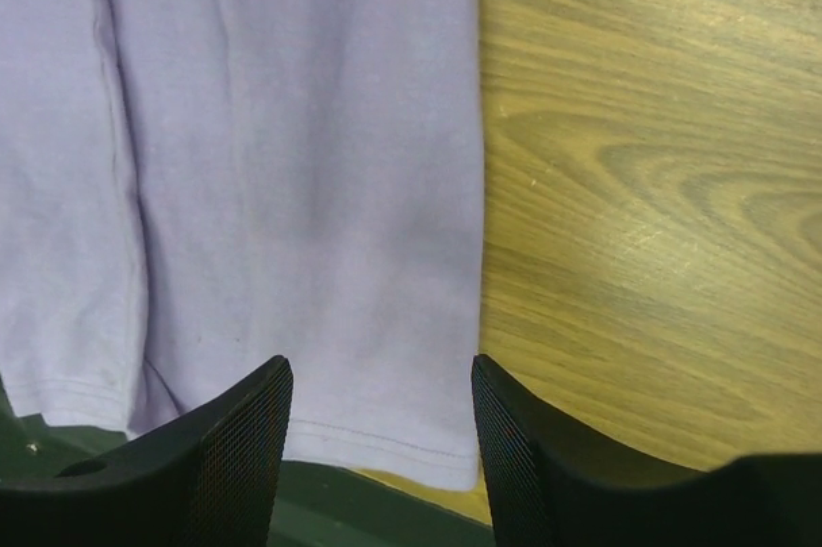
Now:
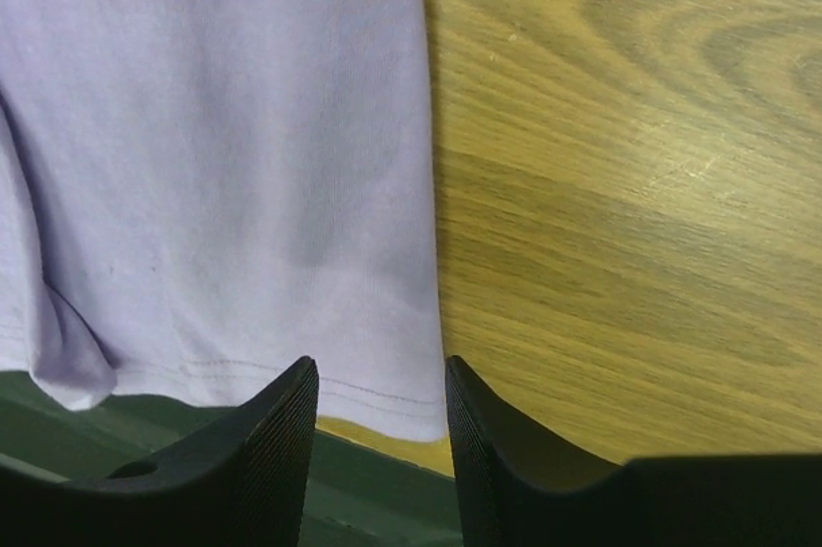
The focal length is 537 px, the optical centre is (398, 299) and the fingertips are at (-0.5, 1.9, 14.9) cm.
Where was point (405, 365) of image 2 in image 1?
[447, 424]
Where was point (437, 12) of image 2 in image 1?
[494, 150]
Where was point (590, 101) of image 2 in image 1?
[602, 217]
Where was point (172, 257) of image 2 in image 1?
[257, 331]
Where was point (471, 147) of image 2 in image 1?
[511, 244]
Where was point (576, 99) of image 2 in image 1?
[592, 214]
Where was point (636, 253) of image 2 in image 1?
[633, 328]
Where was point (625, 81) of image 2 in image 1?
[627, 205]
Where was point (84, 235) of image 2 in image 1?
[181, 310]
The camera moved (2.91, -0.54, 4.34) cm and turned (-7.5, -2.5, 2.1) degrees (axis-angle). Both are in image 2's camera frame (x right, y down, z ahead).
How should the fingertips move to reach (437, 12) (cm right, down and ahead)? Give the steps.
Same point in image 1: (494, 150)
Lens distortion: small
With the camera's turn undone = (494, 150) rotated by (7.5, 2.5, -2.1) degrees = (516, 65)
Shift in x = 516 - 437 = 79 px
Pixels from centre = 516 - 398 = 118 px
Depth = (focal length · move right - pixels from centre · move ahead) / shift = (537 · 2.91 - 118 · 4.34) / 79 = (1562.67 - 512.12) / 79 = 1050.55 / 79 = 13.3 cm
Right of the camera = (x - centre x) · depth / focal length = (437 - 398) · 13.3 / 537 = 1.0 cm
Down from the camera = (y - centre y) · depth / focal length = (12 - 299) · 13.3 / 537 = -7.1 cm
From the fingertips = (right, down, depth) - fingertips = (1.0, -7.1, 13.3) - (-0.5, 1.9, 14.9) = (1.5, -9.0, -1.6) cm
Between the fingers? no
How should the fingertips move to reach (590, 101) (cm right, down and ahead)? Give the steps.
Same point in image 1: (602, 217)
Lens distortion: small
With the camera's turn undone = (602, 217) rotated by (7.5, 2.5, -2.1) degrees = (631, 133)
Shift in x = 631 - 590 = 41 px
Pixels from centre = 631 - 398 = 233 px
Depth = (focal length · move right - pixels from centre · move ahead) / shift = (537 · 2.91 - 233 · 4.34) / 41 = (1562.67 - 1011.22) / 41 = 551.45 / 41 = 13.5 cm
Right of the camera = (x - centre x) · depth / focal length = (590 - 398) · 13.5 / 537 = 4.8 cm
Down from the camera = (y - centre y) · depth / focal length = (101 - 299) · 13.5 / 537 = -5.0 cm
From the fingertips = (right, down, depth) - fingertips = (4.8, -5.0, 13.5) - (-0.5, 1.9, 14.9) = (5.3, -6.9, -1.4) cm
Between the fingers? no
